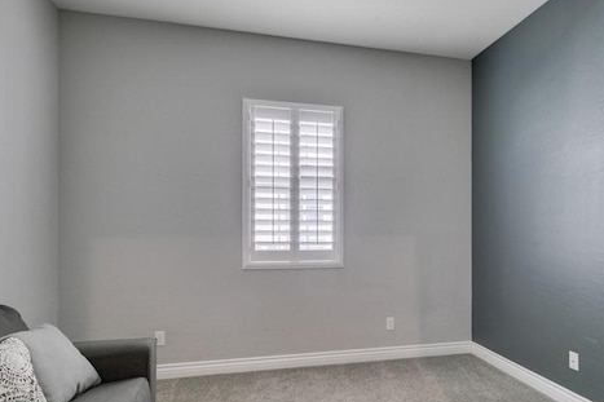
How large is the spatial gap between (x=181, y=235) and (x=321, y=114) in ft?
5.31

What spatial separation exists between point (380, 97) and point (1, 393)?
3.33m

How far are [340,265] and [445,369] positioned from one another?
1.30m

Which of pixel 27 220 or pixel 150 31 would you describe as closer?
pixel 27 220

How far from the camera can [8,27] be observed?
105 inches

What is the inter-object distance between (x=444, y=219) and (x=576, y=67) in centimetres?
170

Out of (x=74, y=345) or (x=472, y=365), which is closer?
(x=74, y=345)

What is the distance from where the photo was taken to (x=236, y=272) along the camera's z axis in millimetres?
3437

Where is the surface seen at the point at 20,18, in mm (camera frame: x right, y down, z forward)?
(-1799, -1169, 2811)

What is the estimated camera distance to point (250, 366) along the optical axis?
11.1 feet

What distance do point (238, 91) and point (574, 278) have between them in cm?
302

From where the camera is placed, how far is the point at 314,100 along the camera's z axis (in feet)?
11.9

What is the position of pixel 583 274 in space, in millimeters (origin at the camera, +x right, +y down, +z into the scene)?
(1902, 497, 2427)

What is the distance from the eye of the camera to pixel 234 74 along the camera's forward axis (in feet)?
11.6

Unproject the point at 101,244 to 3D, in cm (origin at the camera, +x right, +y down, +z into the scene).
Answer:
(-158, 36, 331)

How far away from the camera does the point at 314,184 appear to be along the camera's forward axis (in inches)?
140

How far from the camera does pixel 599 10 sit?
7.78ft

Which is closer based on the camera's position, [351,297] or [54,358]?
[54,358]

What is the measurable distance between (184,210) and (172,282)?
609mm

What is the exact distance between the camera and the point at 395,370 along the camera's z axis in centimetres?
328

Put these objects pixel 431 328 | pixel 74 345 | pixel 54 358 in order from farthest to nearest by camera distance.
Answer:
pixel 431 328
pixel 74 345
pixel 54 358

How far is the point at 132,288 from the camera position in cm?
333

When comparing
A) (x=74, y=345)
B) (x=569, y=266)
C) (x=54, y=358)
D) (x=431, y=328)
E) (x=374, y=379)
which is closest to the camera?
(x=54, y=358)
